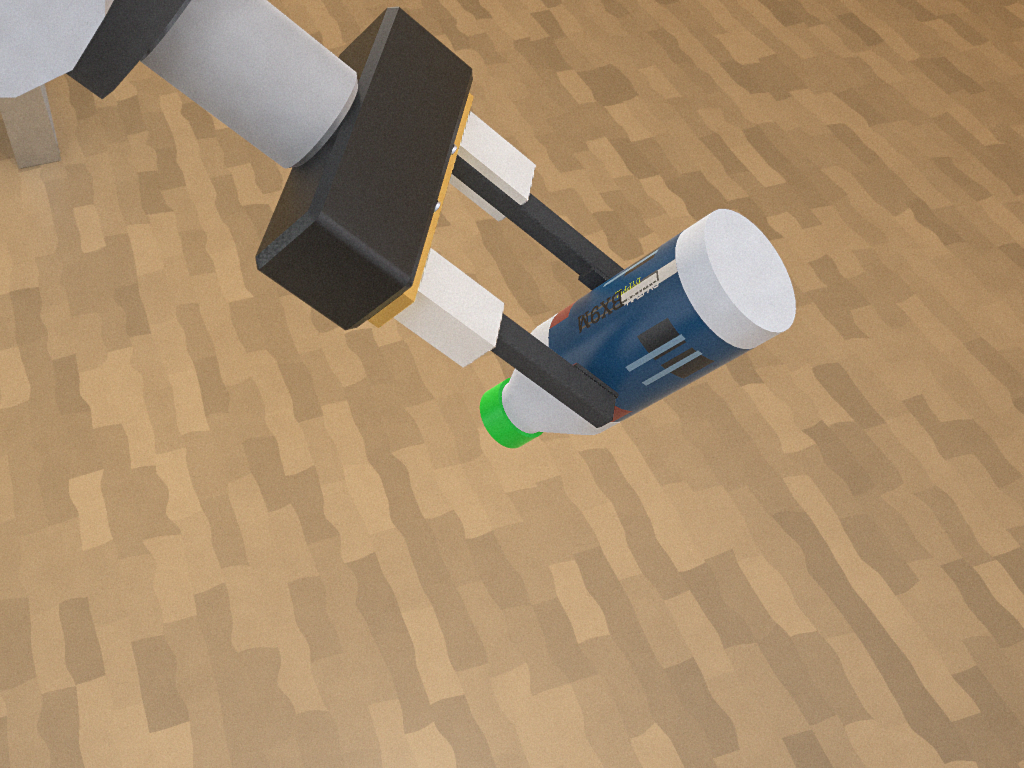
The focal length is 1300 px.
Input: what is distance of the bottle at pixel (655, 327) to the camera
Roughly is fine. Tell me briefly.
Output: Close to 0.5 m.
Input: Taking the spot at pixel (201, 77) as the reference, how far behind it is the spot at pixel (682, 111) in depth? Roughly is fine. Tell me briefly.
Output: 2.4 m behind.
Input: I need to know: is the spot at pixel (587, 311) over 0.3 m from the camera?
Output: Yes.
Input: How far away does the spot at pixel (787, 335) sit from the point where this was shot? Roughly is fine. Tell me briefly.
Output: Around 2.3 m.
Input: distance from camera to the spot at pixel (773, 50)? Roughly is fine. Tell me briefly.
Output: The depth is 3.0 m.
